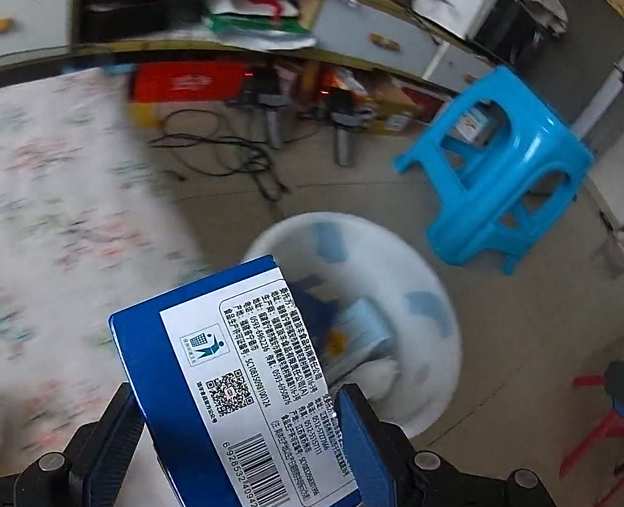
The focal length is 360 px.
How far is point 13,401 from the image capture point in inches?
4.67

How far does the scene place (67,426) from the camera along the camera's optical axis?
0.126 meters

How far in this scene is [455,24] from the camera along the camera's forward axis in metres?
0.911

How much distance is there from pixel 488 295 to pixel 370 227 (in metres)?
0.716

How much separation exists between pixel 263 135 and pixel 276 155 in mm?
70

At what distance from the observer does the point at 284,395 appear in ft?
0.324

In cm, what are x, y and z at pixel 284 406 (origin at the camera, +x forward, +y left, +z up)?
(9.7, 0.7, -4.4)

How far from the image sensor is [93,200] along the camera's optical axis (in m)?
0.204

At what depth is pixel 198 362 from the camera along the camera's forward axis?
0.093 meters

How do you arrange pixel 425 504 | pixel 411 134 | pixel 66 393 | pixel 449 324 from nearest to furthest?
pixel 425 504, pixel 66 393, pixel 449 324, pixel 411 134

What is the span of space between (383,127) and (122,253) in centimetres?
101.6

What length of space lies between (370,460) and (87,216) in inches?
8.28

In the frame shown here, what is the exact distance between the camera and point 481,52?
1.027 m

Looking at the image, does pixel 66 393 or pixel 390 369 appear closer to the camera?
pixel 66 393

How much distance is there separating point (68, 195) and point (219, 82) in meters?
0.683

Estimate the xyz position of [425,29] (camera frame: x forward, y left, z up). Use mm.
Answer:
(876, -361, 656)

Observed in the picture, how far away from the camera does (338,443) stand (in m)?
0.100

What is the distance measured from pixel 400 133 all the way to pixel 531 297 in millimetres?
670

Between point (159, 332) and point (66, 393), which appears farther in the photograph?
point (66, 393)

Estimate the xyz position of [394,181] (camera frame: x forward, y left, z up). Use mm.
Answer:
(961, -230, 199)

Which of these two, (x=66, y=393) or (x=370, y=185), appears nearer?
(x=66, y=393)

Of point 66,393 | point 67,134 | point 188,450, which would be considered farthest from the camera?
point 67,134

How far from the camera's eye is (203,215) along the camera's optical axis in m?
0.608
